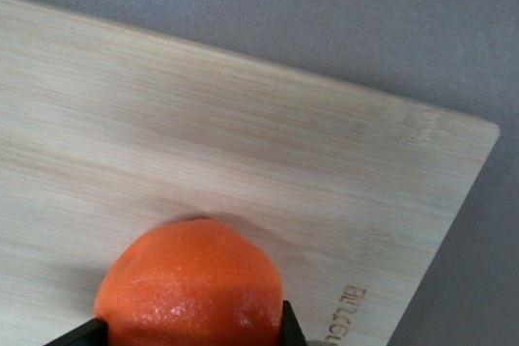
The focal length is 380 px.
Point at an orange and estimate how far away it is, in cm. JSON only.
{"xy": [188, 301], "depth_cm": 12.2}
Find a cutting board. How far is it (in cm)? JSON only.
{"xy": [62, 133], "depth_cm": 15.6}
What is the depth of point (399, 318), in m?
0.180
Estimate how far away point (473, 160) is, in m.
0.150
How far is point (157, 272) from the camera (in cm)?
12.7
